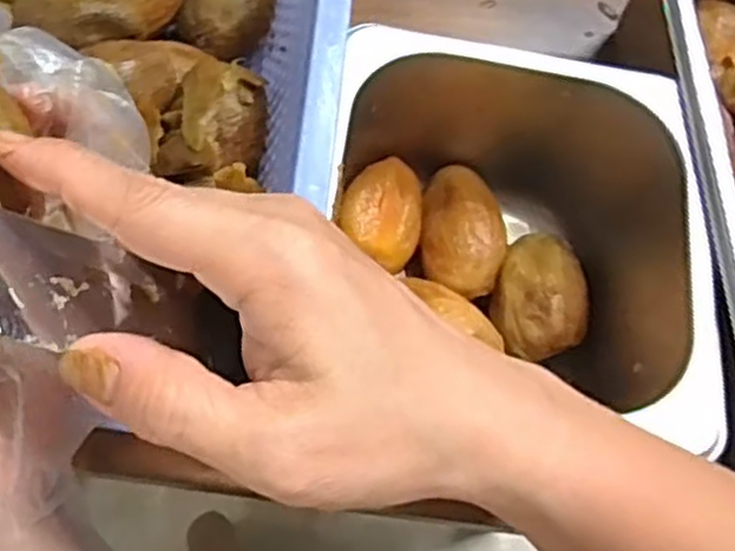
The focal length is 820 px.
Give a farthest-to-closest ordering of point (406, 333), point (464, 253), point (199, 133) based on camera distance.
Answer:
point (464, 253), point (199, 133), point (406, 333)

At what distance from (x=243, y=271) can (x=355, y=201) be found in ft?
0.735

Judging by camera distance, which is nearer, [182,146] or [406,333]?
[406,333]

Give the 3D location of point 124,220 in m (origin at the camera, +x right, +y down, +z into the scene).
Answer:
(-0.058, -0.013, 0.189)

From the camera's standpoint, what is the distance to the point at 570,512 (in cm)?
22.3

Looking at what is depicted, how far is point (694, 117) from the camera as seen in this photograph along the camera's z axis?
0.389 meters

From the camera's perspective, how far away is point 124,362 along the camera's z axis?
0.185m

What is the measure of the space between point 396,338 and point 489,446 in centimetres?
3.5

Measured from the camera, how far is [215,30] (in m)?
0.427

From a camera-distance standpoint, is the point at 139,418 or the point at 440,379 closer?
the point at 139,418

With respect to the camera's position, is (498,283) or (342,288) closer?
(342,288)

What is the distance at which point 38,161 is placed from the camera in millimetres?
189

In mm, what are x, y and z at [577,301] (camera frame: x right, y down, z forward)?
(91, 10, 407)

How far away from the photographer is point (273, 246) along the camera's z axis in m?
0.192

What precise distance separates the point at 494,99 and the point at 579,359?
0.125 metres

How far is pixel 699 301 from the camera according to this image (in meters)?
0.358

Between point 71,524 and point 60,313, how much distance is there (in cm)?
9.1

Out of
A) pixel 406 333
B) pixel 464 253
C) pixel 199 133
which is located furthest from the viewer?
pixel 464 253

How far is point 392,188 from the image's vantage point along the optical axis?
1.369ft

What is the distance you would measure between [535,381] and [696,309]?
0.150 meters

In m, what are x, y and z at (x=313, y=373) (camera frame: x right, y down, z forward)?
(-0.013, 0.022, 0.190)

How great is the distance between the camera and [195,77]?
0.375 metres
